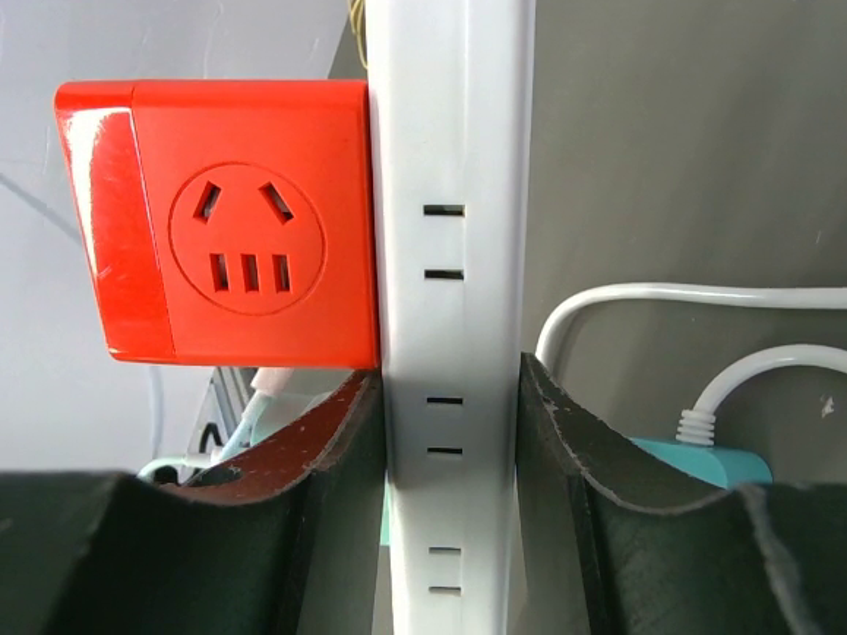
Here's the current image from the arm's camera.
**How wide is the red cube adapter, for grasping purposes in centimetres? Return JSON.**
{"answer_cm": 6.0}

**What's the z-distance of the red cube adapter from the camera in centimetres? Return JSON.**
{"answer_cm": 11.7}

